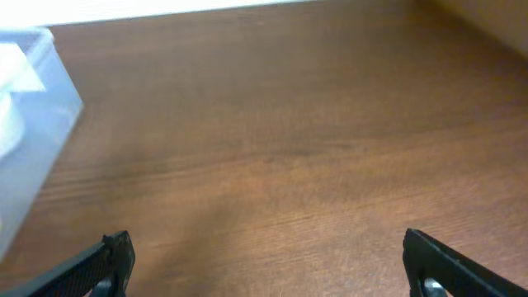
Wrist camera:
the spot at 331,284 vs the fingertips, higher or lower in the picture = lower
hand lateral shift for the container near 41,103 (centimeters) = left by 22.4
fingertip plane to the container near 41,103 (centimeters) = 18.9
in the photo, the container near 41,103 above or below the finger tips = above
